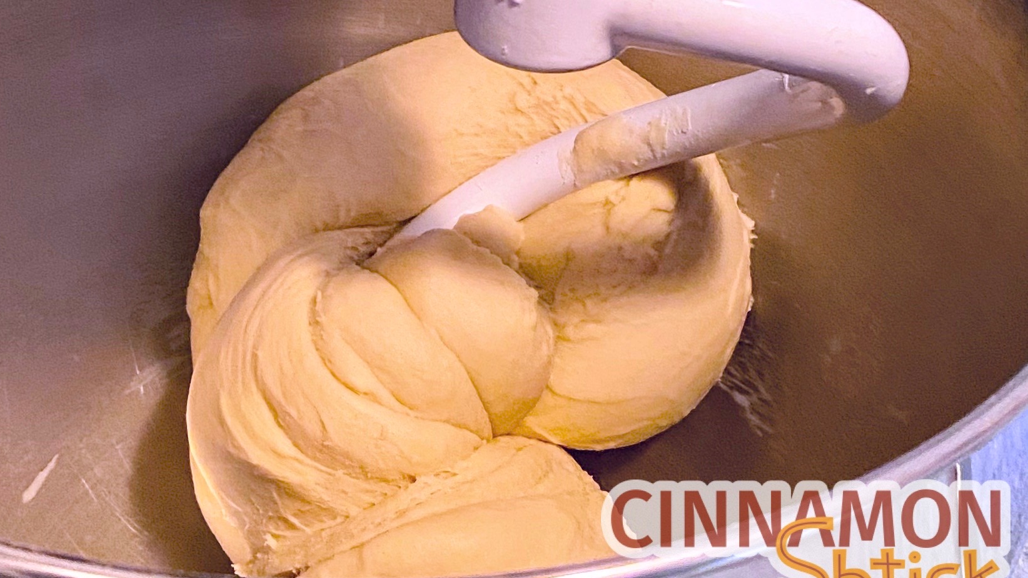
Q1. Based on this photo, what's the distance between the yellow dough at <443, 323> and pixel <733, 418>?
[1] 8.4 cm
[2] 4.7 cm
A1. 1

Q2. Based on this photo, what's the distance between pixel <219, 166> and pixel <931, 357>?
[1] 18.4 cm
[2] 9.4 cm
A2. 1

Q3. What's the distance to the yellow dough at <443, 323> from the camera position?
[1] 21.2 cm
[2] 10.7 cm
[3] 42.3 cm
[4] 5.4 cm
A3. 3

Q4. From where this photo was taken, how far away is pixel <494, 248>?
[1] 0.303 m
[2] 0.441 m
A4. 2

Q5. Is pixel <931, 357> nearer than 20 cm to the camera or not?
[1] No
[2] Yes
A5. 1

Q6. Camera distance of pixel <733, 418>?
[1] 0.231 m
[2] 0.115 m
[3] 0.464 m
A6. 3

